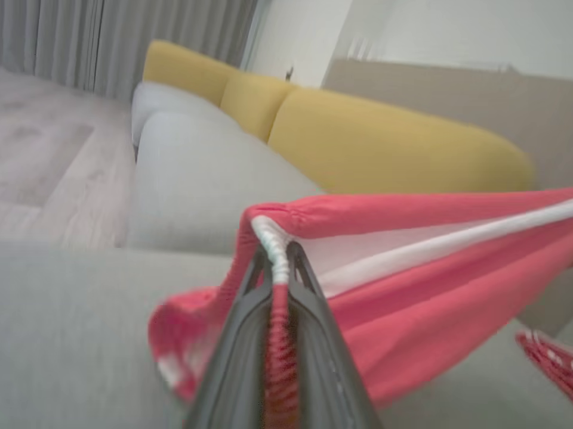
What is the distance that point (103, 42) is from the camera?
2.757m

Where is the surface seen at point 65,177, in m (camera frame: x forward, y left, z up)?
(1.152, 0.900, 0.154)

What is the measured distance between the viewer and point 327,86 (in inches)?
69.90

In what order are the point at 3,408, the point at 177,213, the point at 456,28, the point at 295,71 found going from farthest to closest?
1. the point at 295,71
2. the point at 456,28
3. the point at 177,213
4. the point at 3,408

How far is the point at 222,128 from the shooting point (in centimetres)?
122.5

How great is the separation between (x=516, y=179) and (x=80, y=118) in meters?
2.375

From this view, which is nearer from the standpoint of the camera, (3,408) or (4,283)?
(3,408)

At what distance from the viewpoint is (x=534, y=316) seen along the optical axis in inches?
29.83

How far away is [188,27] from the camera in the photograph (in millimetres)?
3001

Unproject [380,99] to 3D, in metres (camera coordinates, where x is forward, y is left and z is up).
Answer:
(1.379, -0.433, 0.531)

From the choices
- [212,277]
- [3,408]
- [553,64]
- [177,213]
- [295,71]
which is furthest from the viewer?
[295,71]

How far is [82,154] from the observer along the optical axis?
1411mm

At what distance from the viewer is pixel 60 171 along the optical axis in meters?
1.174

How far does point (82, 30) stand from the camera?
2646 millimetres

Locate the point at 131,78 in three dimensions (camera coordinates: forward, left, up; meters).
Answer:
(2.976, 1.601, 1.402)

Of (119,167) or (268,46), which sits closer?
(119,167)

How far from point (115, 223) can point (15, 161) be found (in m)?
0.586

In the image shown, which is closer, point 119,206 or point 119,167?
point 119,206

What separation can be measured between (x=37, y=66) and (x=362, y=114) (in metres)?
3.220

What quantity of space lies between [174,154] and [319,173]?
1.818 ft

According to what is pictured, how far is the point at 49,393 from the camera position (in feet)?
0.492

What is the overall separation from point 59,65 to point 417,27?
121.44 inches

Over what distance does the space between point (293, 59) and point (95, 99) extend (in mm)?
1853
